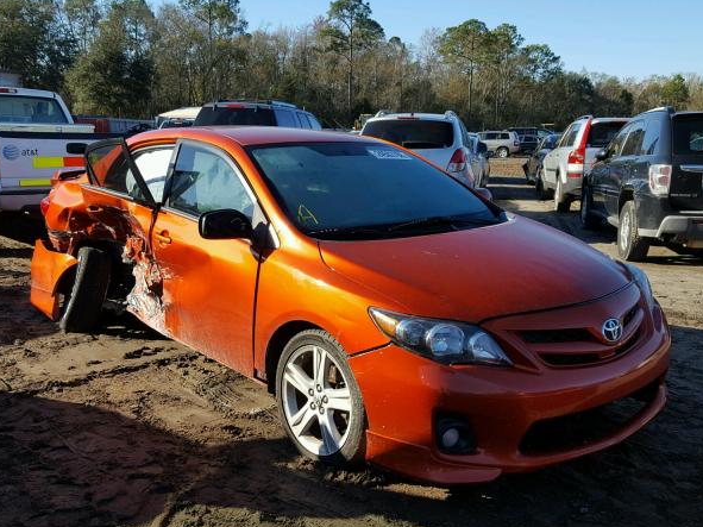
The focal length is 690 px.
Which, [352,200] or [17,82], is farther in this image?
[17,82]

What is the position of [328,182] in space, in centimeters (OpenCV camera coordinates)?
(-13, -47, 400)

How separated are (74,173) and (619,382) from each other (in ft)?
16.1

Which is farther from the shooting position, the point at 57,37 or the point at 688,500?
the point at 57,37

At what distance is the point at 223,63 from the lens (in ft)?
196

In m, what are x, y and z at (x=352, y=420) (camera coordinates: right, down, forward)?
(0.01, 0.69, 3.03)

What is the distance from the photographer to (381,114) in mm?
11492

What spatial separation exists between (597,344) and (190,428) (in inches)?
84.4

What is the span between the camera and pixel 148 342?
521 cm

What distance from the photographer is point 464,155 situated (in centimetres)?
1016

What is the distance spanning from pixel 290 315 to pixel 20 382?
217 cm

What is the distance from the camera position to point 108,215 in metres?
4.95

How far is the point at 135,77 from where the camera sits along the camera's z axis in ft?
159

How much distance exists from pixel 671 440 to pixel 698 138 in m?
5.04

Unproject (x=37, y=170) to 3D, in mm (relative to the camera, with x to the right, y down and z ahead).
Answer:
(-3629, -1072, 7962)

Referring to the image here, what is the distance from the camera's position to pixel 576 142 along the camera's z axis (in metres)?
12.8

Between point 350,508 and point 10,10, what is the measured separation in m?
59.2

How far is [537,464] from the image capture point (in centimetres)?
280

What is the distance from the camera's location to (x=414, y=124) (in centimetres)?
1051

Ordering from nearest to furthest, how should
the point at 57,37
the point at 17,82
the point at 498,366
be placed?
the point at 498,366 < the point at 17,82 < the point at 57,37

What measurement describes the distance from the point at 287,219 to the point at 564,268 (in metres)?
1.42

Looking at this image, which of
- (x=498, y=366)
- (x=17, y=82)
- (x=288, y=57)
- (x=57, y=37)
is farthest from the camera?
(x=288, y=57)

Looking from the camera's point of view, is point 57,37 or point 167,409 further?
point 57,37
